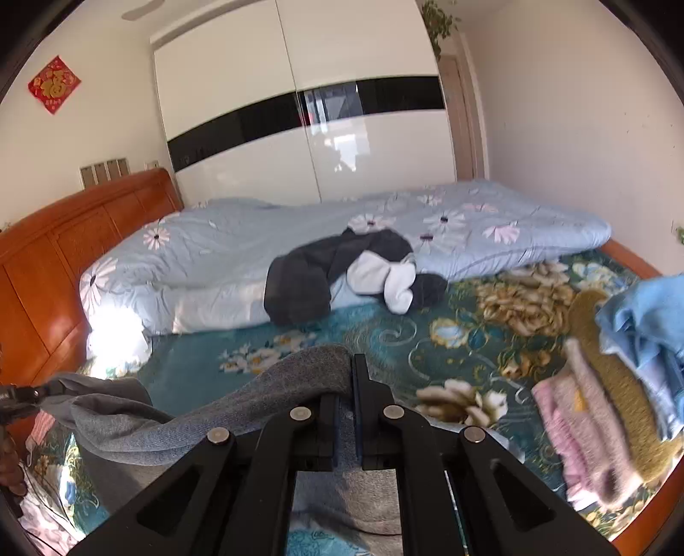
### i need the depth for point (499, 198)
about 91.9 centimeters

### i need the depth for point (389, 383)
about 39.2 centimeters

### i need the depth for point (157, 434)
about 10.3 centimeters

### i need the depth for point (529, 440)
about 23.5 centimeters

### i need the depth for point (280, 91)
about 133.1 centimeters

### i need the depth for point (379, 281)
about 53.3 centimeters

